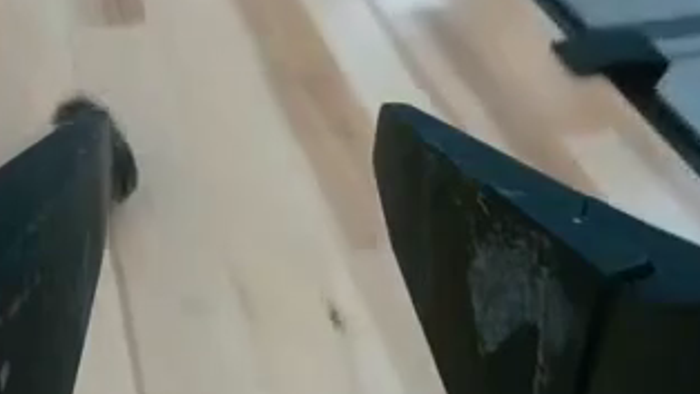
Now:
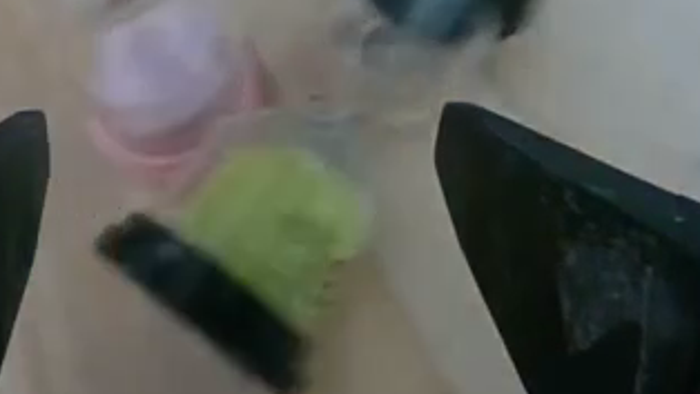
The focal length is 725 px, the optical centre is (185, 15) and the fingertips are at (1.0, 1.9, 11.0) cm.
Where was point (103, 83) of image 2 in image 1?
out of view
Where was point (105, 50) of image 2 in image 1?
out of view
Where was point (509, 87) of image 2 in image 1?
[112, 234]
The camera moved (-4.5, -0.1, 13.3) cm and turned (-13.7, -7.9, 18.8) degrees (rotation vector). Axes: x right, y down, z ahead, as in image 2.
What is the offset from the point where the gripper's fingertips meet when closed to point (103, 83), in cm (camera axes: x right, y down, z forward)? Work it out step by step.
In image 1: out of view, so can't triangulate
Depth by eye ≈ 16.0 cm
Right of the camera = (x - centre x) × depth / focal length = (103 - 185) × 16.0 / 725 = -1.8 cm
Down from the camera = (y - centre y) × depth / focal length = (83 - 15) × 16.0 / 725 = 1.5 cm
From the fingertips = (right, down, depth) - fingertips = (-1.8, 1.5, 16.0) - (1.0, 1.9, 11.0) = (-2.8, -0.4, 5.0) cm
Between the fingers? no
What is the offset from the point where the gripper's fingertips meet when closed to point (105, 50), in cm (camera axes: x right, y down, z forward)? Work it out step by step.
In image 1: out of view, so can't triangulate
Depth by eye ≈ 15.5 cm
Right of the camera = (x - centre x) × depth / focal length = (105 - 185) × 15.5 / 725 = -1.7 cm
Down from the camera = (y - centre y) × depth / focal length = (50 - 15) × 15.5 / 725 = 0.7 cm
From the fingertips = (right, down, depth) - fingertips = (-1.7, 0.7, 15.5) - (1.0, 1.9, 11.0) = (-2.7, -1.2, 4.5) cm
Between the fingers? no
